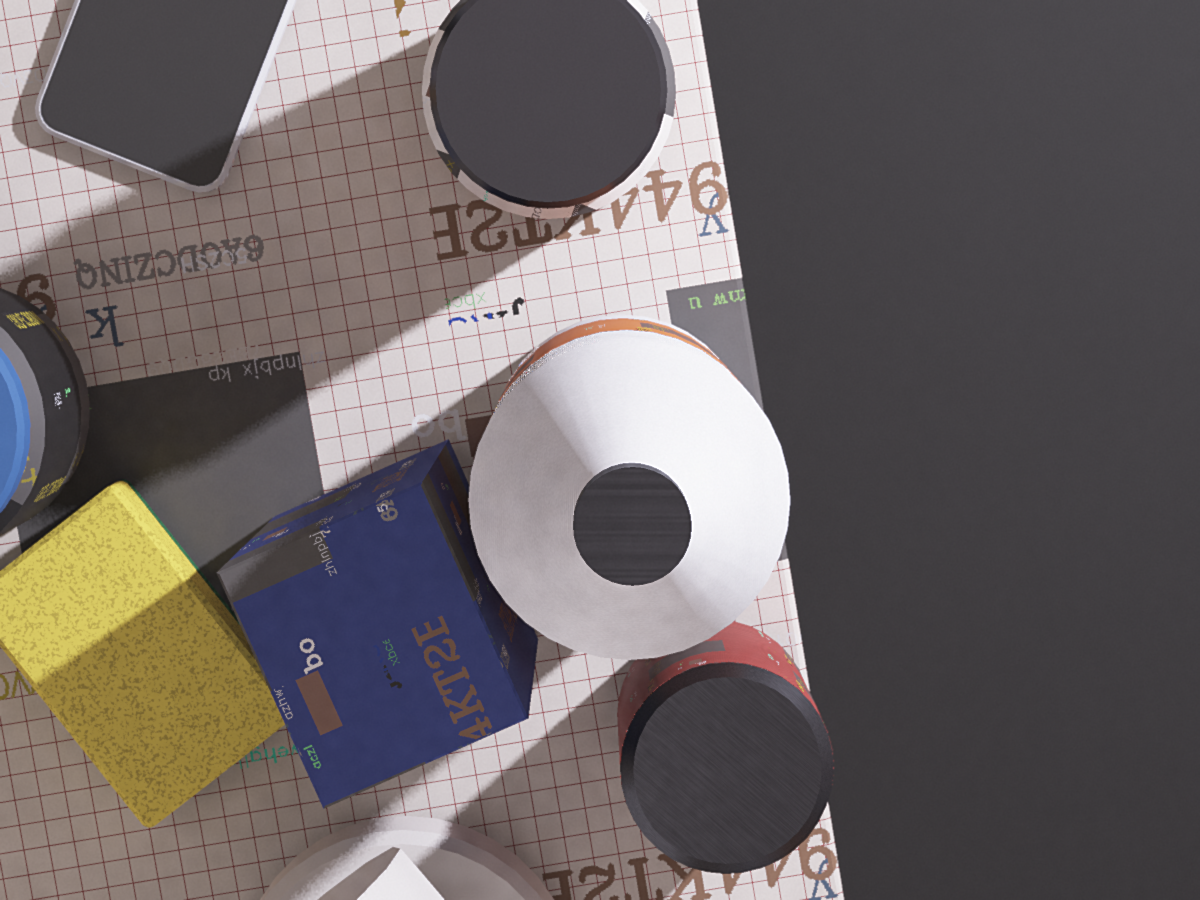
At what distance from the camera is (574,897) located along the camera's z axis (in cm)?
119.2

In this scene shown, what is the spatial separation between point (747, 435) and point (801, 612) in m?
1.111

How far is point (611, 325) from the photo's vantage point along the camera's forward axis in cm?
107.2

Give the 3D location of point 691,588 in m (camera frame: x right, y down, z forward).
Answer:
(0.024, 0.037, 0.917)

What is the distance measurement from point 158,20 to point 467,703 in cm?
29.4

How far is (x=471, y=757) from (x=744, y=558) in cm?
28.1

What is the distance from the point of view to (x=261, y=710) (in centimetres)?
115.6

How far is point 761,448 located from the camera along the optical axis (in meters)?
0.939

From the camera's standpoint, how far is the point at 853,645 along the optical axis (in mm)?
2040

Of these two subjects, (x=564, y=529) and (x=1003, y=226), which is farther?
(x=1003, y=226)

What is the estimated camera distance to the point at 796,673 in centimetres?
112.6

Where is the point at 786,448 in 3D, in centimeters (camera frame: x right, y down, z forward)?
(10.9, -0.1, 203.2)

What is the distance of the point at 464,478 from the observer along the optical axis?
1.172 metres

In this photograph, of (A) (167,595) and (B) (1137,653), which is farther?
(B) (1137,653)

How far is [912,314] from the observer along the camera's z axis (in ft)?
6.649

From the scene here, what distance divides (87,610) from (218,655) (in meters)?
0.046

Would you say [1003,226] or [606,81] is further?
[1003,226]
